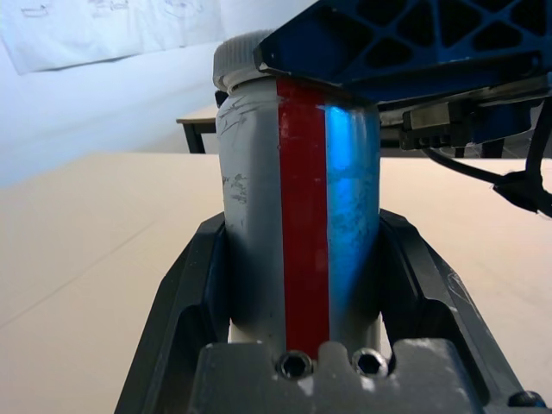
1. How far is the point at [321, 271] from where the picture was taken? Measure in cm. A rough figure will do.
9 cm.
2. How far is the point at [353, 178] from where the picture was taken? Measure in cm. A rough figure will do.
9 cm.
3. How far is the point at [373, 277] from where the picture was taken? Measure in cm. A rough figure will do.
10 cm.
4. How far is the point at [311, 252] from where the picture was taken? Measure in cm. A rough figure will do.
9 cm.
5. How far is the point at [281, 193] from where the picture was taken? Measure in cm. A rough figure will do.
9 cm.
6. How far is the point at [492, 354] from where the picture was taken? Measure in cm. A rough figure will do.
7 cm.
